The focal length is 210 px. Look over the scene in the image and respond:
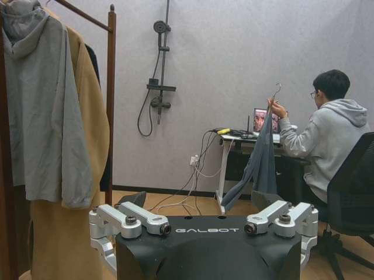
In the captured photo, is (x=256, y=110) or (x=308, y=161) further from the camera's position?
(x=256, y=110)

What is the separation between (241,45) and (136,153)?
5.066 ft

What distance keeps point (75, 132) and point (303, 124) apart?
2229 mm

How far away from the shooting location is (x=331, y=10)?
2006mm

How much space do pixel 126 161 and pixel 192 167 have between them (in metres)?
0.710

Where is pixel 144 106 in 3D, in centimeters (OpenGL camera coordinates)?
(-37.9, 36.0, -211.5)

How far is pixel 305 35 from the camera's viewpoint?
6.683 feet

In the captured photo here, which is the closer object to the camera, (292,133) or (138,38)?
(292,133)

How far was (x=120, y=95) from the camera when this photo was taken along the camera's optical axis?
2.088 metres

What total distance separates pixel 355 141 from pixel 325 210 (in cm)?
45.6

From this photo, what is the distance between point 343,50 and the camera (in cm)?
206.9

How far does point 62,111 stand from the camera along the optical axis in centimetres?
68.8

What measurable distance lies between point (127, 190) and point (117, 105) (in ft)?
3.044

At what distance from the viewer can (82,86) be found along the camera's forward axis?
0.734 meters

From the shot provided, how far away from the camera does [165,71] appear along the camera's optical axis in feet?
6.769

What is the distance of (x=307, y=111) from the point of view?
7.089 feet

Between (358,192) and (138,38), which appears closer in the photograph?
(358,192)

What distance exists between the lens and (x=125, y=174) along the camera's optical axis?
2.233 meters

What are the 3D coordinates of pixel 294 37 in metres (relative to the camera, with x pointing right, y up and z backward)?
(1.139, 1.049, -2.037)

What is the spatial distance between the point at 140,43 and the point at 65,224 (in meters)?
1.778

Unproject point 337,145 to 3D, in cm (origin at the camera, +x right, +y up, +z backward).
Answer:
(94.6, -2.2, -122.9)
